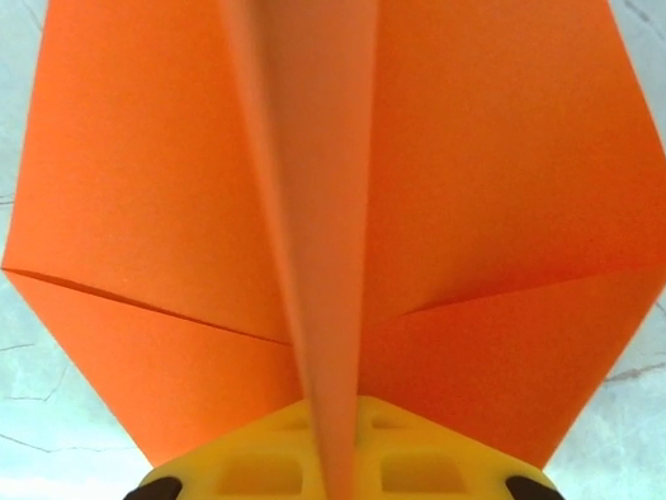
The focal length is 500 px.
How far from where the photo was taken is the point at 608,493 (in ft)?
0.325

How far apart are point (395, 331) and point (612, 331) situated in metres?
0.037

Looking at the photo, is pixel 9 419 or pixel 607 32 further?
pixel 9 419

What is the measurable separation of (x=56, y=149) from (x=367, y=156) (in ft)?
0.161

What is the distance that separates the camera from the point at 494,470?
0.065 metres

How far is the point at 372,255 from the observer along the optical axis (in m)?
0.082

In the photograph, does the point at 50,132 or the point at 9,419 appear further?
the point at 9,419

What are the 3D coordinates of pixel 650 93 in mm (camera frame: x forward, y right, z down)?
(75, 49, -24)

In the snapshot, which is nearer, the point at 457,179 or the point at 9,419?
the point at 457,179

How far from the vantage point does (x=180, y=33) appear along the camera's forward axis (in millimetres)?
72

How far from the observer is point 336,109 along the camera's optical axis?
0.076 m

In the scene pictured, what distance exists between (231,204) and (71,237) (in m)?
0.027

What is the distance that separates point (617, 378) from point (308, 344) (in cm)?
5.7

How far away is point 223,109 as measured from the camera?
0.075 metres

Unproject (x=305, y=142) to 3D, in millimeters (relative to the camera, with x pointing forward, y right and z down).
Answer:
(77, -4, -17)

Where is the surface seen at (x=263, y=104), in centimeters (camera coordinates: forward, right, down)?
(7.5, -1.1, -2.2)

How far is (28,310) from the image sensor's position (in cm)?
9.0

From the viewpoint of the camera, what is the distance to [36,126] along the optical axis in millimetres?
77

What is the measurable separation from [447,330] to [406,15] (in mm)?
50

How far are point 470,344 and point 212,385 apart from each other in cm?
4.5

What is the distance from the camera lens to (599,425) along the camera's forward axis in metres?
0.094
